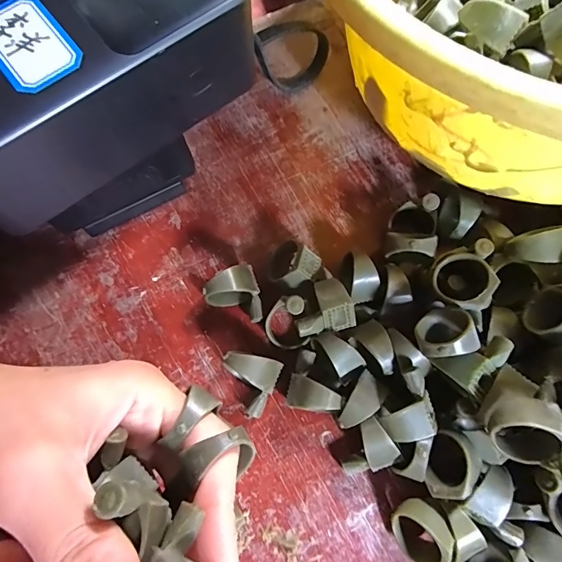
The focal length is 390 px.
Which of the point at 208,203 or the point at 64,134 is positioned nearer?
the point at 64,134

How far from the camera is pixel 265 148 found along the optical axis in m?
0.233

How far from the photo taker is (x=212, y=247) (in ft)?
0.708

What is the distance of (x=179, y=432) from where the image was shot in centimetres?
13.2

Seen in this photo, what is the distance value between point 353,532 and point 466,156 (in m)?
0.174

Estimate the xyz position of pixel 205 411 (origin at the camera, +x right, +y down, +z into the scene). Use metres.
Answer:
(-0.027, 0.046, 0.138)

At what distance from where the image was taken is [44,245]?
21.4 cm

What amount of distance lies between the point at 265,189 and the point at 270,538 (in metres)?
0.178

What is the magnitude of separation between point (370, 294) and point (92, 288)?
147 millimetres

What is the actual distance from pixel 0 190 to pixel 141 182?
0.222 ft

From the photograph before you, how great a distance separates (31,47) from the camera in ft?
0.423

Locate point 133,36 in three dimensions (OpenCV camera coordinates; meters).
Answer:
(-0.050, -0.083, 0.132)

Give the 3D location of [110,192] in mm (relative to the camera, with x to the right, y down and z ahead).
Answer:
(-83, -43, 190)

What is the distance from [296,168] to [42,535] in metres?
0.199

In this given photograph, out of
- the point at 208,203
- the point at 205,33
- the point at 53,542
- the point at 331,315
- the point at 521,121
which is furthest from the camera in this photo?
the point at 208,203

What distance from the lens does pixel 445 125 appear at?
15.0 centimetres

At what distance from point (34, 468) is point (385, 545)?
15.5 cm

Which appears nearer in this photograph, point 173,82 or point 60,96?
point 60,96

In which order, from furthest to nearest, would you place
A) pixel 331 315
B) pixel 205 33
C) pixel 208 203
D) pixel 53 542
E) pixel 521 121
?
pixel 208 203 → pixel 331 315 → pixel 205 33 → pixel 521 121 → pixel 53 542

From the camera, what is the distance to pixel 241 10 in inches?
5.54

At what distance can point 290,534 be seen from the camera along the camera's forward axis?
0.180 m

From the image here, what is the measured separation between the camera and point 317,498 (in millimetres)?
185

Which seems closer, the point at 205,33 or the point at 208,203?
the point at 205,33
